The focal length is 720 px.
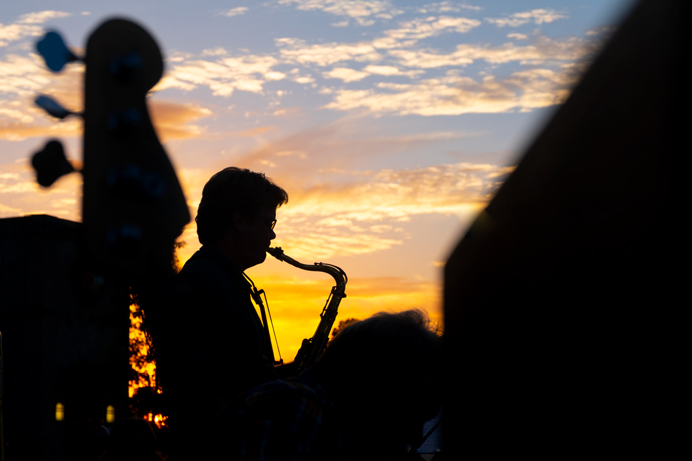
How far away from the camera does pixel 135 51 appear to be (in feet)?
7.10

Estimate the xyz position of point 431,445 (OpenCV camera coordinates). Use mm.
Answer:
(441, 1116, 3752)

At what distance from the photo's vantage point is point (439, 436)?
3381 mm

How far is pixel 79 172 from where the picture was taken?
207 cm

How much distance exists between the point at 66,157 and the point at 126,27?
431 mm

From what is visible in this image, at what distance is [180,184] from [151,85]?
0.32m

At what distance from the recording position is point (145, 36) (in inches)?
87.4

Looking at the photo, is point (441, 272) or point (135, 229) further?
point (441, 272)

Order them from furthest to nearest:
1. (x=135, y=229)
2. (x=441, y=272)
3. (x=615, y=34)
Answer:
1. (x=441, y=272)
2. (x=135, y=229)
3. (x=615, y=34)

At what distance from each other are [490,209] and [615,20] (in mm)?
638

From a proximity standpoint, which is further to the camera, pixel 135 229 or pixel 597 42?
pixel 135 229

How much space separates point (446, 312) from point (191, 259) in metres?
1.35

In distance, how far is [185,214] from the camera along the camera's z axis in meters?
2.16

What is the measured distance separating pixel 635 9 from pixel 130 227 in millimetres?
1377

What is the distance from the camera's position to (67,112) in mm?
2088

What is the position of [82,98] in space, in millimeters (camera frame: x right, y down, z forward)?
(-780, -391, 2141)

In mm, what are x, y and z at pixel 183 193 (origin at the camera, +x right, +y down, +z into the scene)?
(-490, -112, 2180)

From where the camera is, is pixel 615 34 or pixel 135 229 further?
pixel 135 229

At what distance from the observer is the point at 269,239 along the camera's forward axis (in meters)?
3.45

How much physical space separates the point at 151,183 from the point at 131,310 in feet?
95.5

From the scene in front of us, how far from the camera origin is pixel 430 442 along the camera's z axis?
3.68 m

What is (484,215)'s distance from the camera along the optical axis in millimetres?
1807

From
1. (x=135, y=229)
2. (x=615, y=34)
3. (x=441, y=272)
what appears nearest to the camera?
(x=615, y=34)
